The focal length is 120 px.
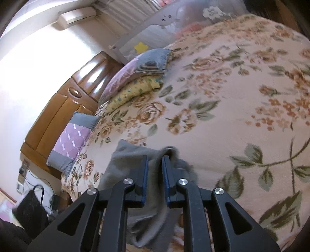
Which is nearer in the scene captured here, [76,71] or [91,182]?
[91,182]

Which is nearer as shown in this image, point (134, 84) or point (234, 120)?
point (234, 120)

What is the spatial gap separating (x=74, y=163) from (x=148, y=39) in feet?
5.403

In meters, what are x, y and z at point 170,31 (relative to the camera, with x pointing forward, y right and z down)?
(1.113, 0.212, -1.206)

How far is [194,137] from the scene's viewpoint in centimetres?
28.0

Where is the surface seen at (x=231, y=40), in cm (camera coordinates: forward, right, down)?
(40.7, 42.0, -47.0)

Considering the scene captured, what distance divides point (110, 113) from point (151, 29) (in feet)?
3.990

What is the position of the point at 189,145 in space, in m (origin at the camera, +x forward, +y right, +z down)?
(0.274, 0.086, 0.042)

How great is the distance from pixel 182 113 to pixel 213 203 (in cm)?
32.1

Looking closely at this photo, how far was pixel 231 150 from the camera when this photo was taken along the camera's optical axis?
0.632 ft

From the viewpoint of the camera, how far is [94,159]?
1.931ft

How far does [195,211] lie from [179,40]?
1444mm

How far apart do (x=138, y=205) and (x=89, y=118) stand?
1.133 metres

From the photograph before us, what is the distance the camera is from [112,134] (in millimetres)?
625

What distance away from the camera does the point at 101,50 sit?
1.468 metres

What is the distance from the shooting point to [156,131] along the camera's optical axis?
392mm

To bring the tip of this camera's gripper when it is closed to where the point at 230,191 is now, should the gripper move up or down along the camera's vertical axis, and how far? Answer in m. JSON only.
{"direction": "down", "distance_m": 0.069}

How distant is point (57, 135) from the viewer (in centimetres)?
88.2

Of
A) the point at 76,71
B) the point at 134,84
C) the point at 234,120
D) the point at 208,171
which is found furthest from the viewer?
the point at 76,71

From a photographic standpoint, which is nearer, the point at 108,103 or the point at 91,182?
the point at 91,182

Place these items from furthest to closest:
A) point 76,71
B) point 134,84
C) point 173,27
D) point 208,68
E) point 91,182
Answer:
point 76,71
point 173,27
point 134,84
point 91,182
point 208,68

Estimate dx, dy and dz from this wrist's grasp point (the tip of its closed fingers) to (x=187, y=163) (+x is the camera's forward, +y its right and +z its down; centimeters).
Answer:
(11.8, 7.3, 4.1)

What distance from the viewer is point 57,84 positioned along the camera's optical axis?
3.284ft

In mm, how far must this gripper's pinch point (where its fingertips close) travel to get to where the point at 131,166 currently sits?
171

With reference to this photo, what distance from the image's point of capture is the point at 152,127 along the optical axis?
42.5 cm

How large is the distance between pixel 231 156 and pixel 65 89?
4.879ft

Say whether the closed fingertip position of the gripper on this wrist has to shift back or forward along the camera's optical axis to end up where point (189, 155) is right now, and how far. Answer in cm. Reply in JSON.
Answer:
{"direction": "forward", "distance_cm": 12.9}
